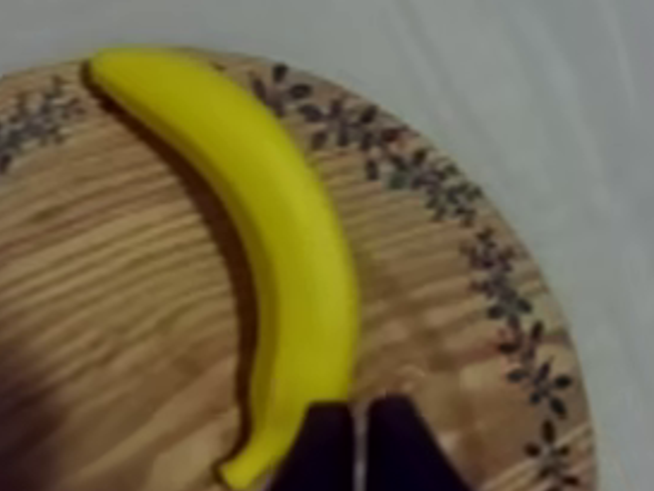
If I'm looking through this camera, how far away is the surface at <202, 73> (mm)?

around 317 millimetres

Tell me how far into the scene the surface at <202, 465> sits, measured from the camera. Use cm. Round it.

around 33 centimetres

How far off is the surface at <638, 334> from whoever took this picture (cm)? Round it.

around 40 centimetres

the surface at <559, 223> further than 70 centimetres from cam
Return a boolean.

false

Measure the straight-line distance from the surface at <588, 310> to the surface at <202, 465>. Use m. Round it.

around 0.18 metres

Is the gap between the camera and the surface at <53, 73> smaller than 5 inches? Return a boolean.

false

